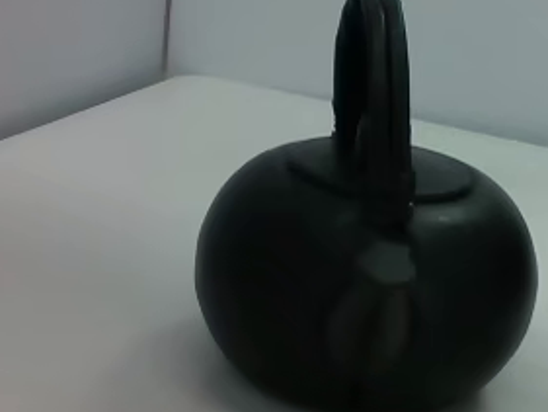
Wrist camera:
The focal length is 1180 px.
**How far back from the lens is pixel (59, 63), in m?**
Maybe 0.775 metres.

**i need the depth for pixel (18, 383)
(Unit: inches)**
The camera is 17.8 inches from pixel (18, 383).

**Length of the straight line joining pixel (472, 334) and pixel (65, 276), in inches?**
Looks like 8.4 inches.

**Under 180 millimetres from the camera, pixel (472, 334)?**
No.

